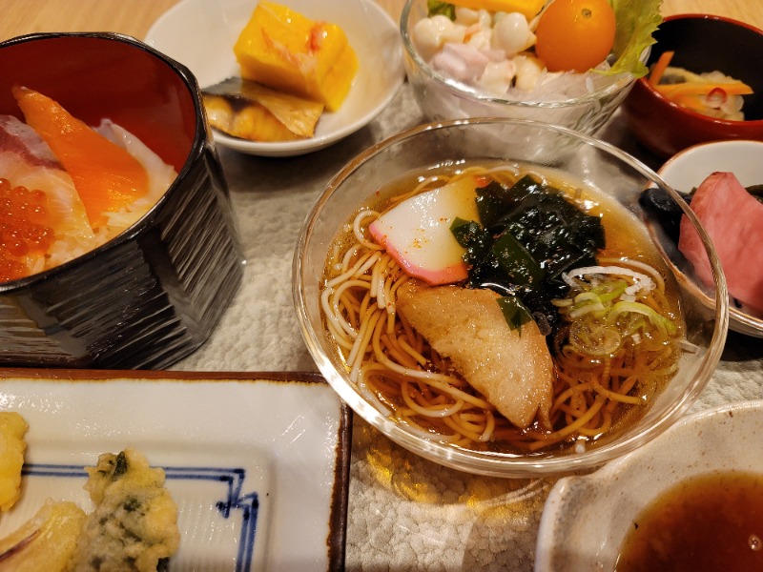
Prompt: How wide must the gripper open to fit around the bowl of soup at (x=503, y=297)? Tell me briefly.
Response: Best guess: 141 millimetres.

